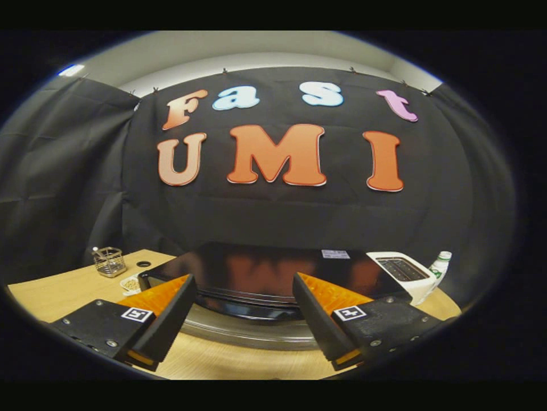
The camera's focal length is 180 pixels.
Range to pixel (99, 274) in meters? Around 0.407m.
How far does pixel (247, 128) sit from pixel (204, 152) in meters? Around 0.212m.
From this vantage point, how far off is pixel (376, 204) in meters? Around 0.609m.
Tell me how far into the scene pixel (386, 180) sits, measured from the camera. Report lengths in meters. Around 0.597m.
